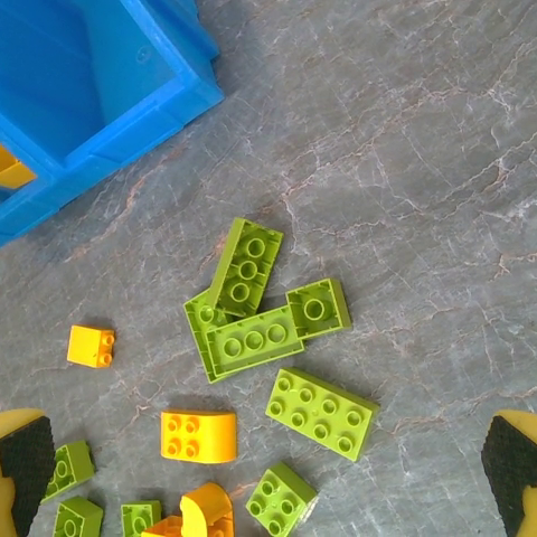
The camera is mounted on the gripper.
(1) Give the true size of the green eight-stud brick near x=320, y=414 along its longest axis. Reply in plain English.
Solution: Approximately 0.065 meters.
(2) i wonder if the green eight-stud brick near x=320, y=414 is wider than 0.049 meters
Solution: no
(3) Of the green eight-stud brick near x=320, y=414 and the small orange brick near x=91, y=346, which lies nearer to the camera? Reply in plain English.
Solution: The green eight-stud brick is closer to the camera.
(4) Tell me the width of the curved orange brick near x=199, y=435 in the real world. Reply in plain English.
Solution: Probably around 0.034 meters.
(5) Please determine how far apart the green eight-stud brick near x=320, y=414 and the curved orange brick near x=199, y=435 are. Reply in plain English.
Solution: Around 0.094 meters.
